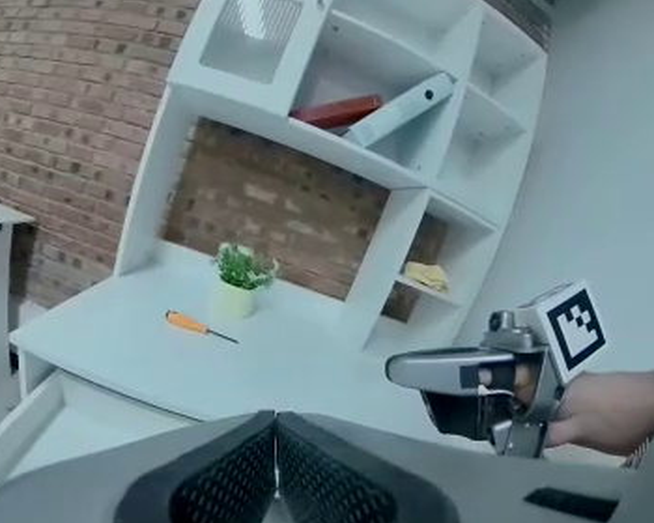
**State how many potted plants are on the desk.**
There is one potted plant on the desk.

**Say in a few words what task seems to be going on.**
Tidying up a desk

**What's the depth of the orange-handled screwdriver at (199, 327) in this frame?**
~55.2 cm

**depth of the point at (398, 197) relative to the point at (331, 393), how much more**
~33.4 cm

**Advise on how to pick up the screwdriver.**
Grip it around the middle of its orange handle and lift it straight up, keeping clear of the plant pot nearby.

